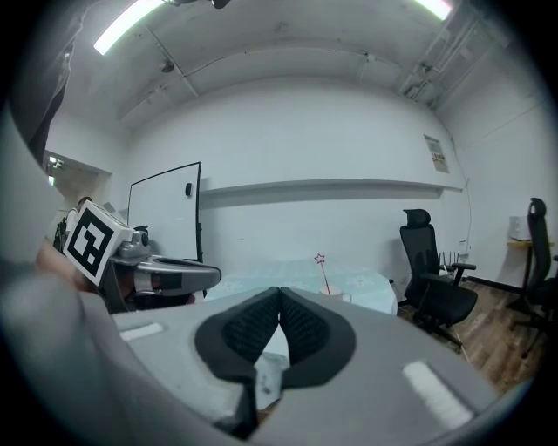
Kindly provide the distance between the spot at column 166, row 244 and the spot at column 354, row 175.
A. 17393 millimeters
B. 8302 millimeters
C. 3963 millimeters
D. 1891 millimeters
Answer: D
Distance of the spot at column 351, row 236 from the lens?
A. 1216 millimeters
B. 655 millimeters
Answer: A
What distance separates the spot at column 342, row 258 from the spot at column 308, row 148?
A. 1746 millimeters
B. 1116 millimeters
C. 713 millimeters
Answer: B
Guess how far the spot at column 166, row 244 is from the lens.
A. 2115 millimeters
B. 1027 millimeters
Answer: B
